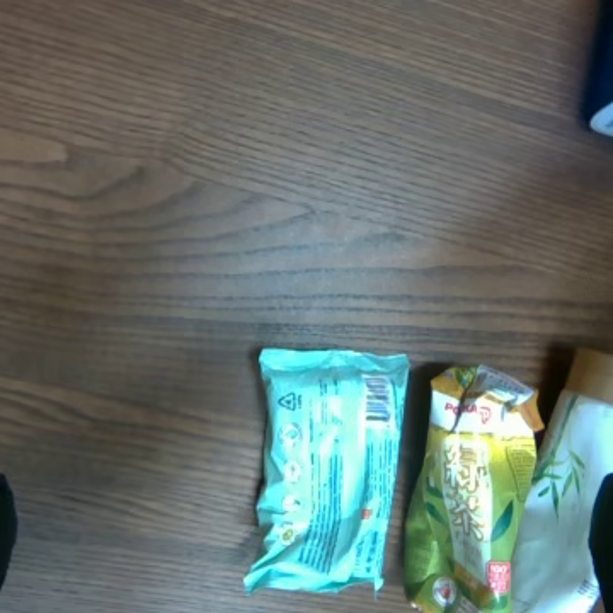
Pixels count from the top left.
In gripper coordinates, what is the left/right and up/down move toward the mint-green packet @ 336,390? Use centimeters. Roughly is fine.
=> Go 2 cm right and 9 cm down.
